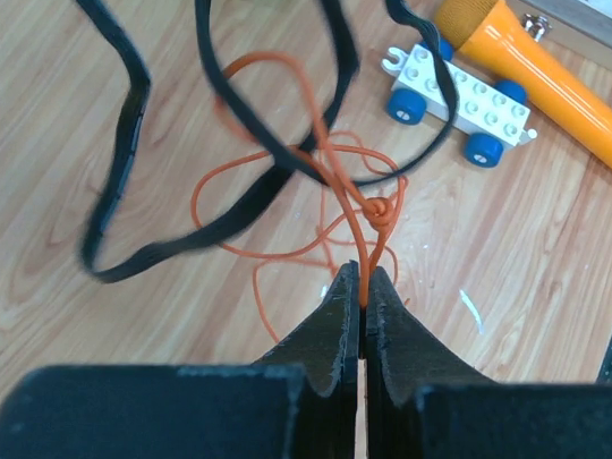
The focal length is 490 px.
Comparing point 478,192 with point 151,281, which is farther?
point 478,192

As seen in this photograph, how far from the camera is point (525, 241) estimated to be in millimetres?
348

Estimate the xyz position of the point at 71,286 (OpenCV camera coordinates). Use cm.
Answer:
(-14.1, 3.4, 31.7)

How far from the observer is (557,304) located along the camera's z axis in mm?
344

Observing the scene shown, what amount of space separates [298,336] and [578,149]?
1.169ft

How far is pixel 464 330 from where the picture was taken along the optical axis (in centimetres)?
33.5

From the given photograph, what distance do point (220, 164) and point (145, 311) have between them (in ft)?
0.341

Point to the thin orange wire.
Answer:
(374,210)

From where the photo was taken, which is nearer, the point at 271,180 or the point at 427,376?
the point at 427,376

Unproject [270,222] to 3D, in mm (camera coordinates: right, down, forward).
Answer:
(-23, -5, 333)

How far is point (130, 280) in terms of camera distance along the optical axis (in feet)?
1.051

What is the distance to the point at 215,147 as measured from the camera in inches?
13.25

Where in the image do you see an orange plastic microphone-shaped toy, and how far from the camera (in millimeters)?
(559,84), 330 millimeters

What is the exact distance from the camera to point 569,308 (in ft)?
1.130

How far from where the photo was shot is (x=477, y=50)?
0.330m

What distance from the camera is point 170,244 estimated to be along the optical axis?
1.067ft

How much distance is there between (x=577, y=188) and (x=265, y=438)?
39.3 cm

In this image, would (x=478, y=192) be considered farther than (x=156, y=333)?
Yes

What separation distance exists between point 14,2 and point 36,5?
0.043ft
